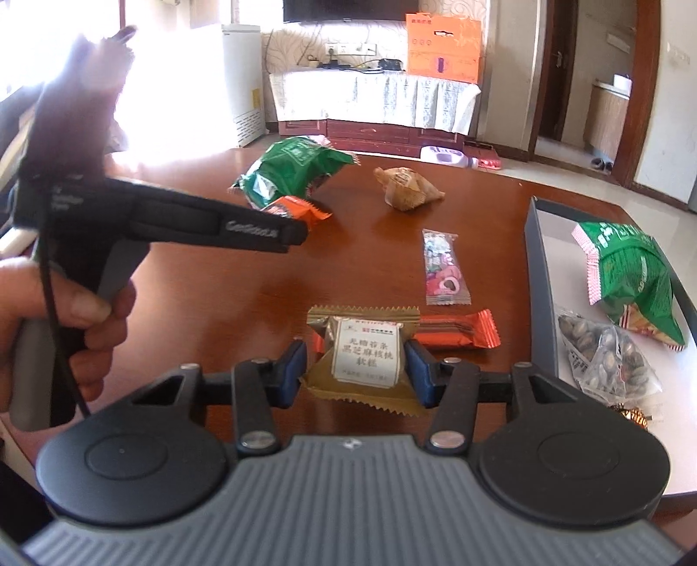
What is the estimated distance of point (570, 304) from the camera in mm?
232

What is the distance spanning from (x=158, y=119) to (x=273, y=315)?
2234mm

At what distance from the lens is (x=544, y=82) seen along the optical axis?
1.653 m

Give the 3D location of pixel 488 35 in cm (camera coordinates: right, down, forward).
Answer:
(87.1, -149.9, 156.9)

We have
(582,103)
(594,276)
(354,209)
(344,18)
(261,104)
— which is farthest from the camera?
(582,103)

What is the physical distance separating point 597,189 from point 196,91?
2717 millimetres

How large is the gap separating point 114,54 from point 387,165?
42.6cm

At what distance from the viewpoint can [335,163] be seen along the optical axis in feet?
1.102

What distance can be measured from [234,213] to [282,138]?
2.043 meters

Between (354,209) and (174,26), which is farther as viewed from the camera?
(174,26)

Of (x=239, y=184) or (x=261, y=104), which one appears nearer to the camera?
(x=239, y=184)

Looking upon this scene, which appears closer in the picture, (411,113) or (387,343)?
(387,343)

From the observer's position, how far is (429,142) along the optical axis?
1.773m

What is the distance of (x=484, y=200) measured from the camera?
1.271 feet

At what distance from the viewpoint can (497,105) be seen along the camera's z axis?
185.1cm

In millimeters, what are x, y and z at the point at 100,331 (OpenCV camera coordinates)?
(-127, 32, 124)

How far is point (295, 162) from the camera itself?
0.315 meters

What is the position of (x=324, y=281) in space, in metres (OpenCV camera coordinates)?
(-0.024, 0.012, 0.262)

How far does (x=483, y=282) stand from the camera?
26.2 cm

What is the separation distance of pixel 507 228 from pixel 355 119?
1.681 meters

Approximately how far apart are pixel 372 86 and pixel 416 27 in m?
0.440

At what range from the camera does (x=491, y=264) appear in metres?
0.281

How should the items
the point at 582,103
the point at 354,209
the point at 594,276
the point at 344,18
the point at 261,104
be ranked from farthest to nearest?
1. the point at 582,103
2. the point at 261,104
3. the point at 344,18
4. the point at 354,209
5. the point at 594,276
